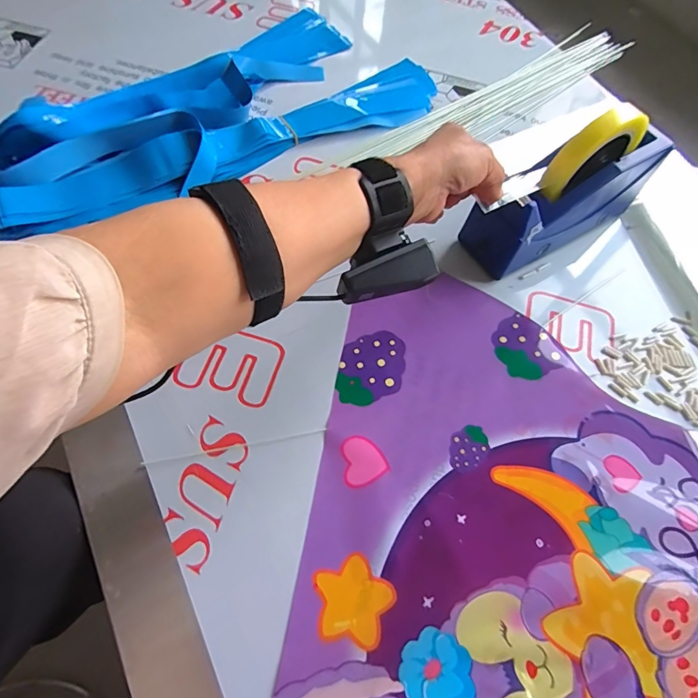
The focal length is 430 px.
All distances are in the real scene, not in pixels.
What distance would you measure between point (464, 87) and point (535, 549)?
58.9 cm

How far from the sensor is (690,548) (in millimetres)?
358

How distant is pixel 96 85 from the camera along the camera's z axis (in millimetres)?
568

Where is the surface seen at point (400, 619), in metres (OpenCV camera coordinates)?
(0.039, 0.203, 0.324)

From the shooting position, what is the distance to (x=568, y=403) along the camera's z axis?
0.41m

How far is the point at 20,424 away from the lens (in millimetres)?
146

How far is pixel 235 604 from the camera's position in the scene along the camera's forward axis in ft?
1.08

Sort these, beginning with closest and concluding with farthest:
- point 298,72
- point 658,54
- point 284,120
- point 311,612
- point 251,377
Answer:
point 311,612, point 251,377, point 284,120, point 298,72, point 658,54

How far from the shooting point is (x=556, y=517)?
1.192 feet

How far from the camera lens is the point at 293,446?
0.38 metres

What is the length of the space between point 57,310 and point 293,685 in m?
0.30

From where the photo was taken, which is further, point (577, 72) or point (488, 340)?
point (577, 72)

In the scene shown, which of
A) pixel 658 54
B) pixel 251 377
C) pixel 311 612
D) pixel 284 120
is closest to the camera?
pixel 311 612

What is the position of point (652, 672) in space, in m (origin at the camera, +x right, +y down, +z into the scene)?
(0.227, 0.242, 0.323)

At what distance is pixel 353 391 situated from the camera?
1.327 feet

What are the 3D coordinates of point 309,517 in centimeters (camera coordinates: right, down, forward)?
(-3.3, 13.9, 35.7)

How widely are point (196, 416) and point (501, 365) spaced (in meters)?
0.29

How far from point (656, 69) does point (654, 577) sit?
6.063ft

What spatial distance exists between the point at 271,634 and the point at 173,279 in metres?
0.28

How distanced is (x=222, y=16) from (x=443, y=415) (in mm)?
678

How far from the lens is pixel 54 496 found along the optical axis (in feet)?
1.09

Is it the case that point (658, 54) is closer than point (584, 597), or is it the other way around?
point (584, 597)

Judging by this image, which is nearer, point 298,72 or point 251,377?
point 251,377
